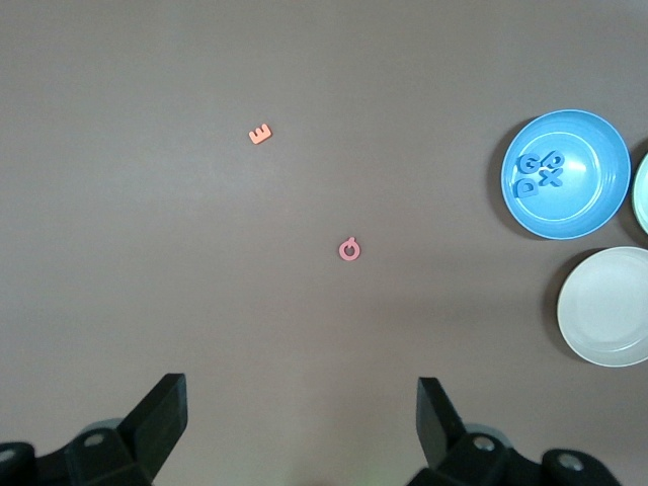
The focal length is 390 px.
The z-distance from the camera to the spot at (x=135, y=282) is sixty-six centimetres.
Looking through the camera, the spot at (x=258, y=22) is about sixty-one centimetres away.
The range from the camera to the spot at (x=13, y=176) is sixty-four centimetres.
The range from the camera to the spot at (x=515, y=55) is sixty-one centimetres.
From where the picture was taken, the spot at (x=506, y=102) is about sixty-one centimetres away.
